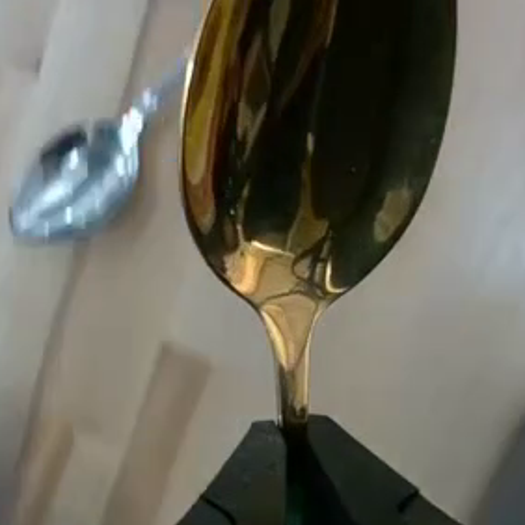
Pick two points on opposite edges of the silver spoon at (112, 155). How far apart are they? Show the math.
Actual size ≈ 3.2 cm
Edges: (69, 128), (138, 172)
Apparent size = √((138 − 69)² + (172 − 128)²) = 82 px
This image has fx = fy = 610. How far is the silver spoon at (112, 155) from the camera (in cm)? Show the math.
Distance = focal length × actual size / apparent size = 610 × 3.2 / 82 = 23.8 cm
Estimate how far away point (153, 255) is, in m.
0.251
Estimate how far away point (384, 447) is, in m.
0.239
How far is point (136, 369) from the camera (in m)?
0.260
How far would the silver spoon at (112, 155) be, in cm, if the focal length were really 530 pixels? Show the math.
Distance = focal length × actual size / apparent size = 530 × 3.2 / 82 = 20.7 cm
